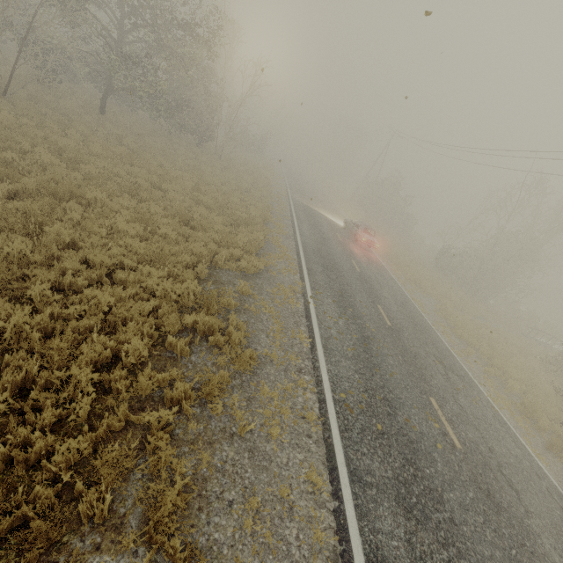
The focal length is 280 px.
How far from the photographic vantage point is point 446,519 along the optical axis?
518 cm

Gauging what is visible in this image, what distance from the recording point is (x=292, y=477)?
15.8 ft

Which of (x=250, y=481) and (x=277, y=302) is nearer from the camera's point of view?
(x=250, y=481)

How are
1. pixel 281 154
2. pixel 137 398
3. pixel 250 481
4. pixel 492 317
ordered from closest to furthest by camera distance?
pixel 250 481
pixel 137 398
pixel 492 317
pixel 281 154

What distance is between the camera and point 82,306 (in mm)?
5504

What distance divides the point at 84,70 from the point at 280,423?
24615 mm

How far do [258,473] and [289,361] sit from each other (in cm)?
293

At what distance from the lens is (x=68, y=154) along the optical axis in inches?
404

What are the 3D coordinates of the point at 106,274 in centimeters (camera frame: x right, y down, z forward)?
(-442, -17, 709)

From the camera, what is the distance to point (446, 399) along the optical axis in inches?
340

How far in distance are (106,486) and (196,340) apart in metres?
3.06

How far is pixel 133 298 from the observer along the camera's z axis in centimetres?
675

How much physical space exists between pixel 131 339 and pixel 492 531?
7704mm

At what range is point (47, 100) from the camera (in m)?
15.2

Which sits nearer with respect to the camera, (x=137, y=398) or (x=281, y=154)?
(x=137, y=398)

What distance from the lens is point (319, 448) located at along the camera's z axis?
5.47m

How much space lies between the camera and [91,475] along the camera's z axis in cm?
344

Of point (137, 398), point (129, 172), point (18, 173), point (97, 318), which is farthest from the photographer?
point (129, 172)

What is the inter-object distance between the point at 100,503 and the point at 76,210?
736 centimetres

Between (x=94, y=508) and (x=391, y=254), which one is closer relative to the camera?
(x=94, y=508)

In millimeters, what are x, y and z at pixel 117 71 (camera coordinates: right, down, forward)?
(-9279, -11867, 15922)

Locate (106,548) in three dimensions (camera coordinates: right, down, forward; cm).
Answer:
(-200, 304, 320)

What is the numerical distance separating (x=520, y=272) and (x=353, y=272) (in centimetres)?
1669
